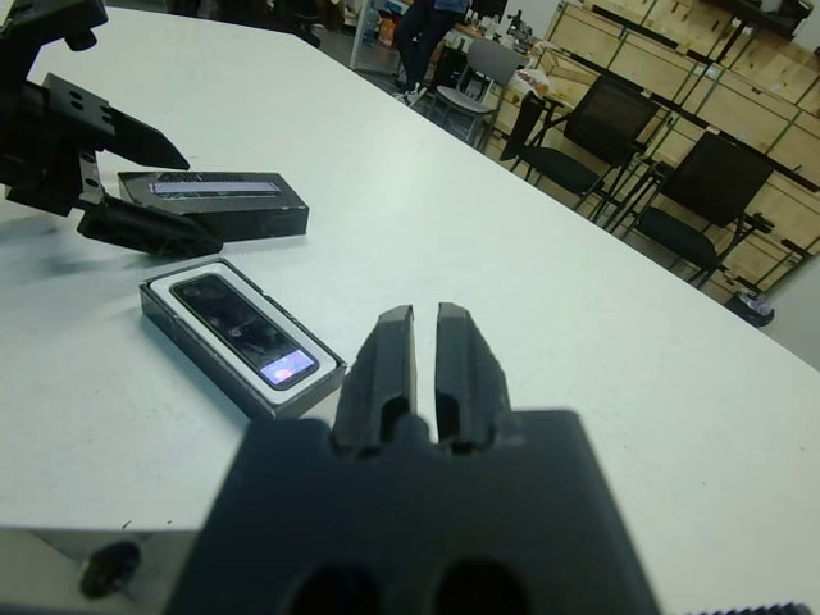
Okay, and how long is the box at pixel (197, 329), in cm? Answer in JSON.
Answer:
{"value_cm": 10.6}
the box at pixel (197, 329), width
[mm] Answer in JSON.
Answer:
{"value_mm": 52}
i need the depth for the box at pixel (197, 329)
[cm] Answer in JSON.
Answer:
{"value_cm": 18.7}
